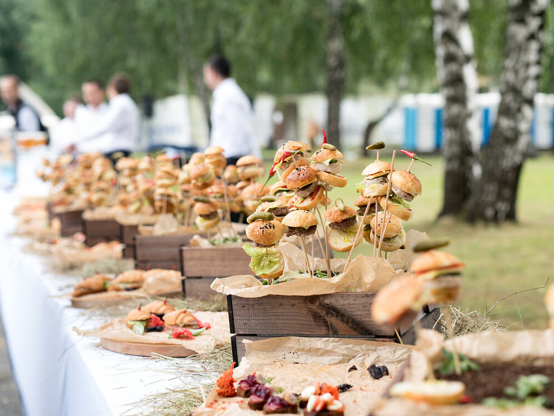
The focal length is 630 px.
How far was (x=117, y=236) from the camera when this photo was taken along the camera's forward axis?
3.79m

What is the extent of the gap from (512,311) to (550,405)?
408 cm

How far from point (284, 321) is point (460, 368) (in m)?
0.64

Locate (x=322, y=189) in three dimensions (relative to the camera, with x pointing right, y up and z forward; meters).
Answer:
(0.12, 0.05, 1.62)

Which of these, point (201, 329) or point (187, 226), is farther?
point (187, 226)

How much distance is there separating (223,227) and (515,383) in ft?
6.27

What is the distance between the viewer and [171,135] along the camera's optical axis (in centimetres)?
2441

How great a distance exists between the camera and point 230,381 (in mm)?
1395

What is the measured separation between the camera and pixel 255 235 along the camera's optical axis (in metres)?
1.60

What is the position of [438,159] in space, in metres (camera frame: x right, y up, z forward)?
(5.51, 1.66, 21.44)

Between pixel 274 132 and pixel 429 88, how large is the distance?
6377 mm

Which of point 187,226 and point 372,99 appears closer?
point 187,226

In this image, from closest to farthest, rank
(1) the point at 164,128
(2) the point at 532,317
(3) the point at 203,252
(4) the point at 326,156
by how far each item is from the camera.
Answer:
1. (4) the point at 326,156
2. (3) the point at 203,252
3. (2) the point at 532,317
4. (1) the point at 164,128

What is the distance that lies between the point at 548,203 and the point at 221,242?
30.7 ft

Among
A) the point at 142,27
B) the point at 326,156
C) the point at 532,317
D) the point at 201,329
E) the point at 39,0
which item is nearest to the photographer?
the point at 326,156

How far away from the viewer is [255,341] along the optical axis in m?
1.61

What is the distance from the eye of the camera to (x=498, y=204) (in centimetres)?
755

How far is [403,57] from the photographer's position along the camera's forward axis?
1392cm

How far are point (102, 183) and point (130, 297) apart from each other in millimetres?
1761

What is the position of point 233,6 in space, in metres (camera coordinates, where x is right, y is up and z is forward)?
(-0.83, 3.82, 11.98)

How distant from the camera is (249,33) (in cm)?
1176

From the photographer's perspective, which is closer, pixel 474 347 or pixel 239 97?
pixel 474 347

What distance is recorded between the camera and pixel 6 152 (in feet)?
26.2
